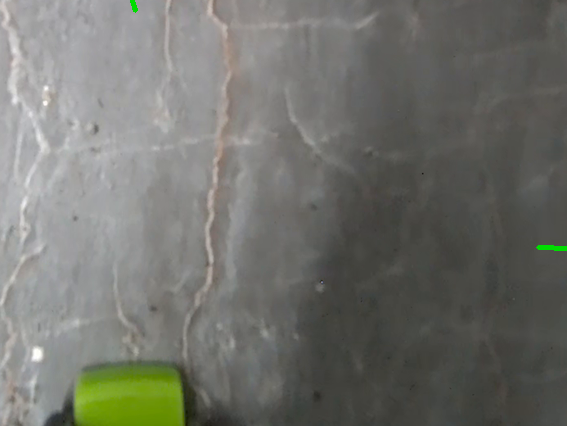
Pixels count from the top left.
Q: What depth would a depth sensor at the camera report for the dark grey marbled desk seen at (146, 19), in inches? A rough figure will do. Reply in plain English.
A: Roughly 3 in from the viewpoint.
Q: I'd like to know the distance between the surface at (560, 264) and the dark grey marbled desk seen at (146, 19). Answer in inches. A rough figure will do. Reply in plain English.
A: About 3 in.
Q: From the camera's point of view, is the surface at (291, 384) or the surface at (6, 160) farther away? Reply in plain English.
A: The surface at (291, 384) is more distant.
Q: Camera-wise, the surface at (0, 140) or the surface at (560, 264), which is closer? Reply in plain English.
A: The nearer one is the surface at (0, 140).
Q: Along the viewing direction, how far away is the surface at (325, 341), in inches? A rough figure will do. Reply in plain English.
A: The depth is 4 in.
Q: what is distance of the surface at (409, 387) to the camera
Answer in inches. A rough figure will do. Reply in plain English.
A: Around 4 in.
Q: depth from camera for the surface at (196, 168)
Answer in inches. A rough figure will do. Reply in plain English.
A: The camera is 4 in from the surface at (196, 168).
